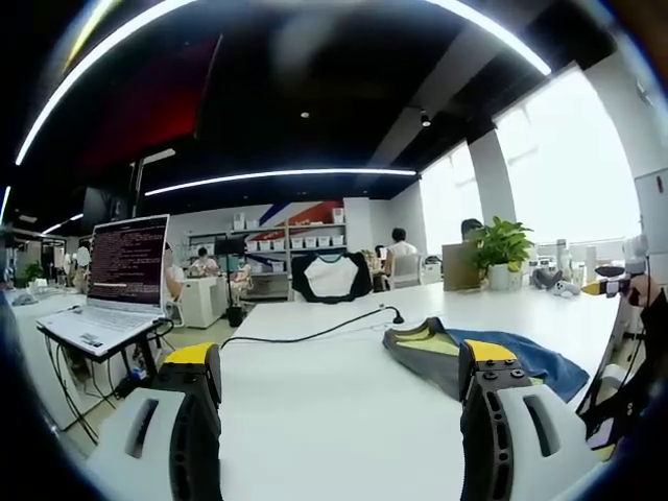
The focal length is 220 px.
closer to camera (the surface at x=199, y=176 vs the surface at x=269, y=351) = the surface at x=269, y=351
closer to camera (the surface at x=385, y=329 vs the surface at x=377, y=276) = the surface at x=385, y=329
closer to camera (the surface at x=410, y=204 vs the surface at x=437, y=222) = the surface at x=437, y=222
range the surface at x=385, y=329 to the surface at x=377, y=276 = 2.7 m
the surface at x=413, y=217 depth estimate = 4.9 m
